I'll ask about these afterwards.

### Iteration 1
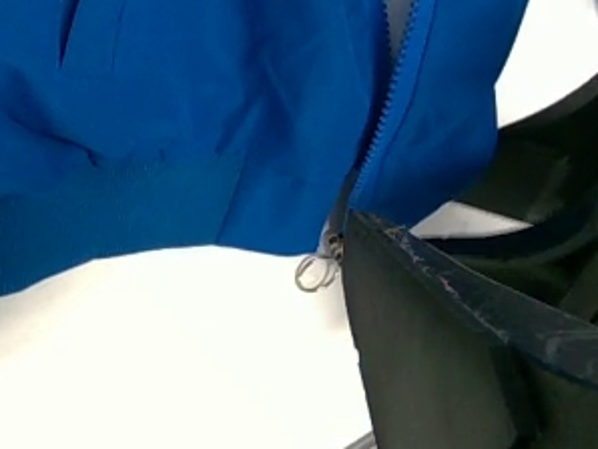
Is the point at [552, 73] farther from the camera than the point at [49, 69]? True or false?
true

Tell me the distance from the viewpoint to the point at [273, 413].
15.4 inches

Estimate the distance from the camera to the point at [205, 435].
14.3 inches

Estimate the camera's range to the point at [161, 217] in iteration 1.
11.5 inches

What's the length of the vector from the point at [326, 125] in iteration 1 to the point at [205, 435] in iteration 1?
6.2 inches


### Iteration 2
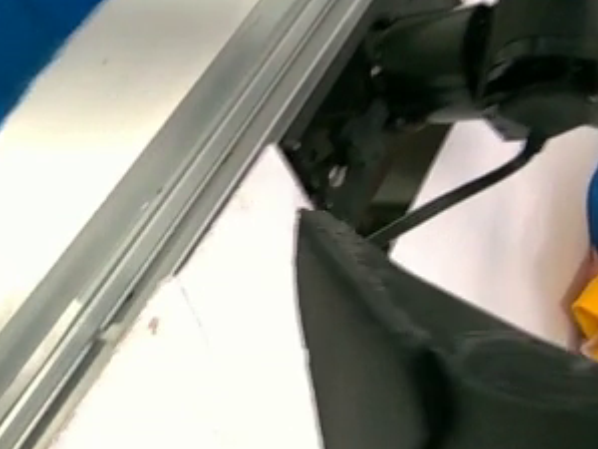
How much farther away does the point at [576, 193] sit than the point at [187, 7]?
14.6 inches

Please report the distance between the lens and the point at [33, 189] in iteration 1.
9.0 inches

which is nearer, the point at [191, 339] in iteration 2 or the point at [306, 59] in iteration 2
the point at [191, 339] in iteration 2

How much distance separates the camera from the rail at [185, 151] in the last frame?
13.9 inches

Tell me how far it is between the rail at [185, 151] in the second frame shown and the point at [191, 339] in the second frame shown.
3.3 inches

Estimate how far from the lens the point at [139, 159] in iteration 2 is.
13.1 inches

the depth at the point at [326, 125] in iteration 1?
11.5 inches

